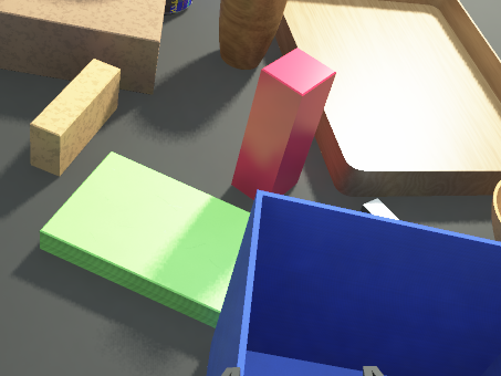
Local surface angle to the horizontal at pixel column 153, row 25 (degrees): 0
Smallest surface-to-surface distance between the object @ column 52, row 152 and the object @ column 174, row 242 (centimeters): 2
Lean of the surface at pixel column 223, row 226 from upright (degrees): 90
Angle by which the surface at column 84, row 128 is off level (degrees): 90
